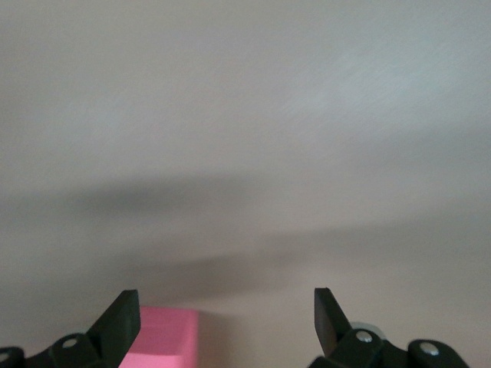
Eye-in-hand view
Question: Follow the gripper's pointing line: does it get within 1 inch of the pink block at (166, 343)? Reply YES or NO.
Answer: NO.

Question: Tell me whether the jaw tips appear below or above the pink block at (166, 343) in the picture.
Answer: Above.

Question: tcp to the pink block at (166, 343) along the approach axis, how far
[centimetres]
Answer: Approx. 5.4 centimetres.

